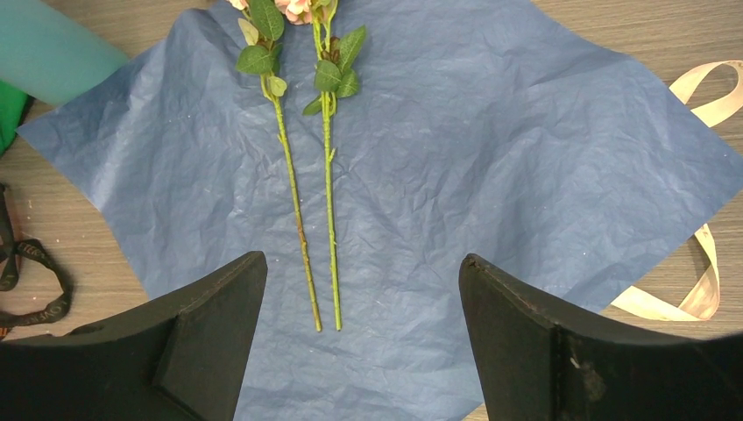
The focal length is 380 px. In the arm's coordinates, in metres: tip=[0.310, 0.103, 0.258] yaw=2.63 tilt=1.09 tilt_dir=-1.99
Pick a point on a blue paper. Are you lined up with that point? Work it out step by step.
Blue paper: at (527, 157)
Spot straight below the gripper: (406, 281)
Gap right in the image ~ 0.122 m
Gap up in the image ~ 0.116 m
Image right, in the arm's axes = (cos(yaw), sin(yaw)) = (cos(2.63), sin(2.63)) = (-0.872, 0.490)
Image up, in the arm's axes = (-sin(yaw), cos(yaw)) = (-0.490, -0.872)
Move = gap right * image right + gap up * image up = 0.122 * (-0.872, 0.490) + 0.116 * (-0.490, -0.872) = (-0.163, -0.041) m
Target = tip + move = (0.310, 0.103) + (-0.163, -0.041) = (0.147, 0.062) m
Distance to move = sqrt((-0.163)**2 + (-0.041)**2) = 0.168 m
Lined up (within 0.02 m)? 0.168 >= 0.02, so no
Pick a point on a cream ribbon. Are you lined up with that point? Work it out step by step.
Cream ribbon: at (635, 302)
Spot straight below the gripper: (406, 281)
Gap right in the image ~ 0.199 m
Gap up in the image ~ -0.022 m
Image right, in the arm's axes = (cos(yaw), sin(yaw)) = (cos(2.63), sin(2.63)) = (-0.872, 0.490)
Image up, in the arm's axes = (-sin(yaw), cos(yaw)) = (-0.490, -0.872)
Move = gap right * image right + gap up * image up = 0.199 * (-0.872, 0.490) + (-0.022) * (-0.490, -0.872) = (-0.163, 0.117) m
Target = tip + move = (0.310, 0.103) + (-0.163, 0.117) = (0.147, 0.220) m
Distance to move = sqrt((-0.163)**2 + 0.117**2) = 0.201 m
Lined up (within 0.02 m)? 0.201 >= 0.02, so no
